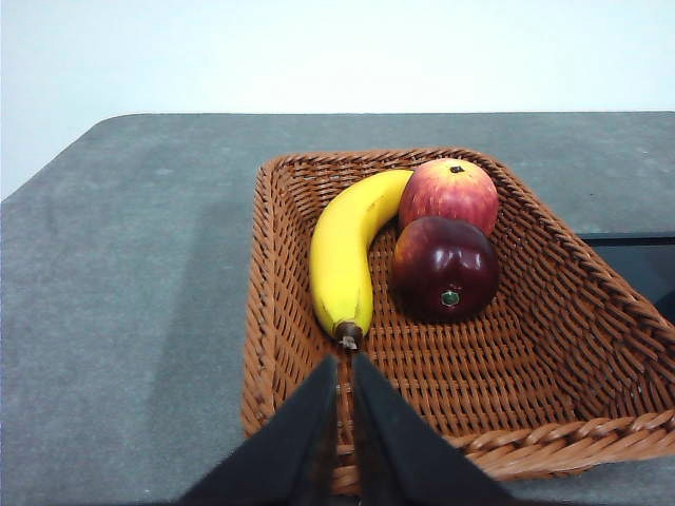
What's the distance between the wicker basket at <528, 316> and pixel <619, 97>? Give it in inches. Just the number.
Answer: 24
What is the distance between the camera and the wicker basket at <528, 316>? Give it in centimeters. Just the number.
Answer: 30
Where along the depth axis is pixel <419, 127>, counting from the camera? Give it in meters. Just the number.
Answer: 0.67
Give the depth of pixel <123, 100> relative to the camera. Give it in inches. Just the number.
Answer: 27
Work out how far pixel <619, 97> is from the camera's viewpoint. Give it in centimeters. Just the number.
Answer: 74
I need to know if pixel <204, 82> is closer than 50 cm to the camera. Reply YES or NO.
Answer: NO.
